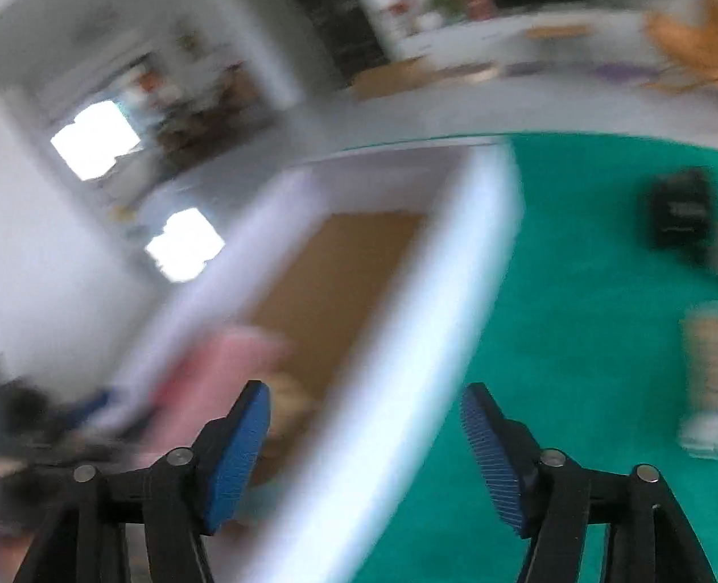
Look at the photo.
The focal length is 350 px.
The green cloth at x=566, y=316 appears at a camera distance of 0.27 metres.
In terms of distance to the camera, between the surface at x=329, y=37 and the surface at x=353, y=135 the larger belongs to the surface at x=329, y=37.
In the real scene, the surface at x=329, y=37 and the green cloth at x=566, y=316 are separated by 3.57 metres, point to point.
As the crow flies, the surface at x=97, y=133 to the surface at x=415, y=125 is 4.29 metres.
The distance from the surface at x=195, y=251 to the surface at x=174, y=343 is 2.16 metres.
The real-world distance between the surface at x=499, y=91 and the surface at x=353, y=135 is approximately 1.08 metres.
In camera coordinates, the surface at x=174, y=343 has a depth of 0.39 metres.
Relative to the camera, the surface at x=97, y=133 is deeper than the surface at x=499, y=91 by 1.51 metres.
